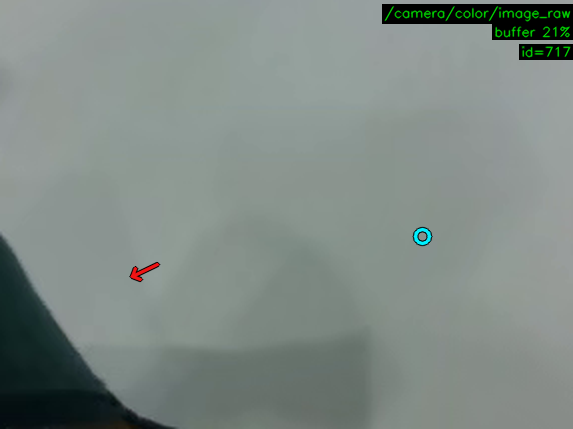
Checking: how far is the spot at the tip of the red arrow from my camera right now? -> Roughly 16.3 inches
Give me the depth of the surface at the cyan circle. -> Roughly 15.1 inches
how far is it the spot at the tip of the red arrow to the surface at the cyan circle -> Roughly 4.0 inches
